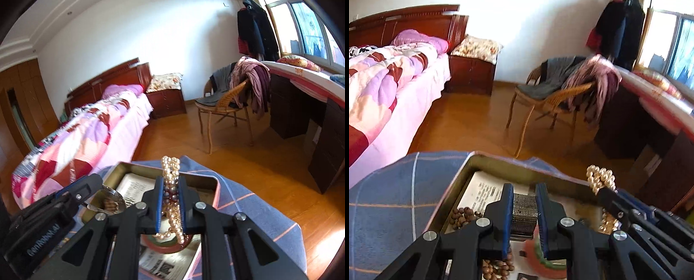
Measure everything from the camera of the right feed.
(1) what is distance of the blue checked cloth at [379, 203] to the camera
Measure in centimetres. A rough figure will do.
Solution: 16 cm
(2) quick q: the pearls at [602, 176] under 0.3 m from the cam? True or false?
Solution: true
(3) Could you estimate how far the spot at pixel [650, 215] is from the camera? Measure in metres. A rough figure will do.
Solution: 0.11 m
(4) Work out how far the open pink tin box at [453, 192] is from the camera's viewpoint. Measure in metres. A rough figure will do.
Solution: 0.18 m
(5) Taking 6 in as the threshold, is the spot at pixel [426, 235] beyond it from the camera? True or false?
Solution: false
